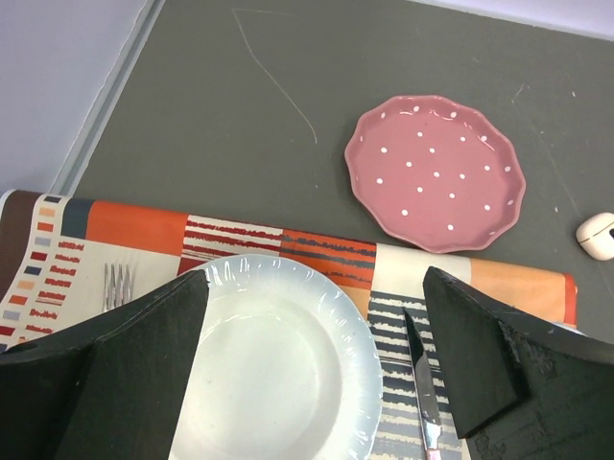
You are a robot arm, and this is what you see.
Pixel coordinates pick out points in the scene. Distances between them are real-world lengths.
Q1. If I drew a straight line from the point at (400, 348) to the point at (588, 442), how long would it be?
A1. Roughly 0.295 m.

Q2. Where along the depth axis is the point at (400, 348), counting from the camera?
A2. Roughly 0.345 m.

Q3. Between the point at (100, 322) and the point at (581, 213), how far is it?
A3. Roughly 0.491 m.

